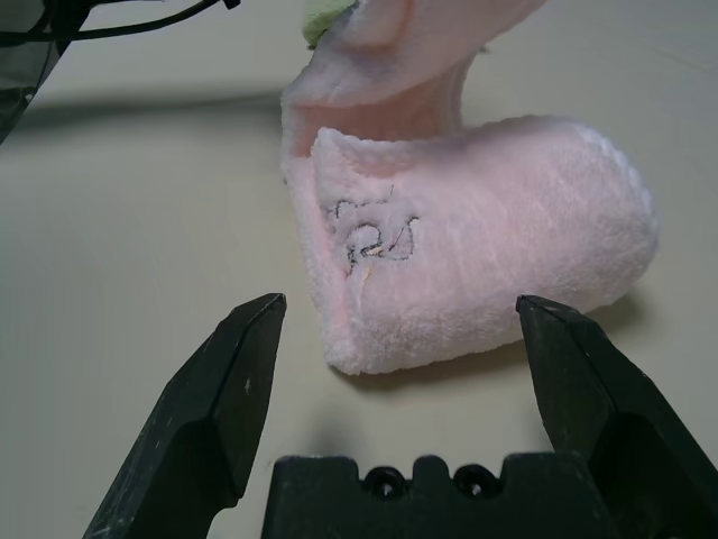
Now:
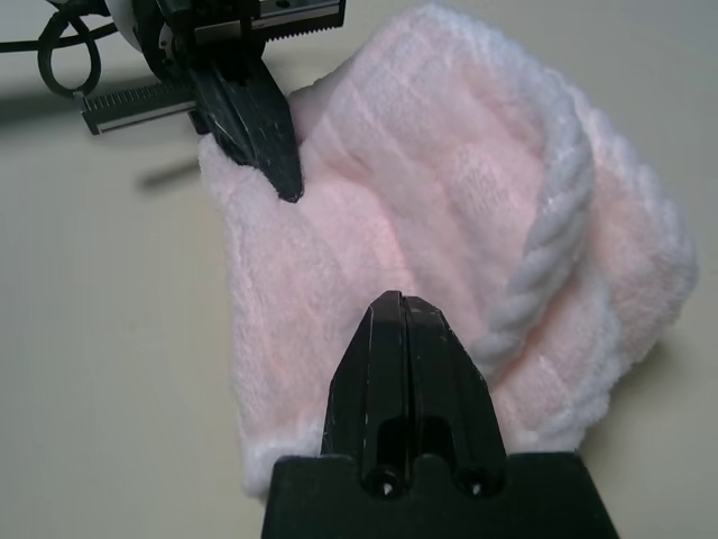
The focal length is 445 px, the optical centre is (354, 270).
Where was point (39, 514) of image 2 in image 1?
[134, 398]
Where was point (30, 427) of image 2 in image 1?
[122, 342]
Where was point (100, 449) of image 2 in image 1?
[178, 360]
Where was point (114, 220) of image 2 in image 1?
[182, 204]
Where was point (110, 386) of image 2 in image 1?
[184, 318]
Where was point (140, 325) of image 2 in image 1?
[207, 278]
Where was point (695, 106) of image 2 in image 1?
[653, 154]
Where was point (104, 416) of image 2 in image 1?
[181, 338]
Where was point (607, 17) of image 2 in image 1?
[588, 84]
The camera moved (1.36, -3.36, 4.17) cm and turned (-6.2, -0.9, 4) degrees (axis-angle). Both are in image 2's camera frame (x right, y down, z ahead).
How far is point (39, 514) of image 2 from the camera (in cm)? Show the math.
Match in image 1: (134, 398)
Lens distortion: small
Corrected for the turn = (134, 398) rotated by (6.2, 0.9, -4) degrees = (156, 361)
Disparity in y = 361 − 514 = -153 px
Pixels from centre = 361 − 270 = 91 px
Depth = (focal length × move down − pixels from centre × move ahead) / disparity = (445 × (-3.36) − 91 × 4.17) / (-153) = (-1495.2 − 379.47) / (-153) = -1874.67 / (-153) = 12.3 cm
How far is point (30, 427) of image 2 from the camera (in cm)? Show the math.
Match in image 1: (122, 342)
Lens distortion: small
Corrected for the turn = (122, 342) rotated by (6.2, 0.9, -4) degrees = (138, 308)
Disparity in y = 308 − 427 = -119 px
Pixels from centre = 308 − 270 = 38 px
Depth = (focal length × move down − pixels from centre × move ahead) / disparity = (445 × (-3.36) − 38 × 4.17) / (-119) = (-1495.2 − 158.46) / (-119) = -1653.66 / (-119) = 13.9 cm
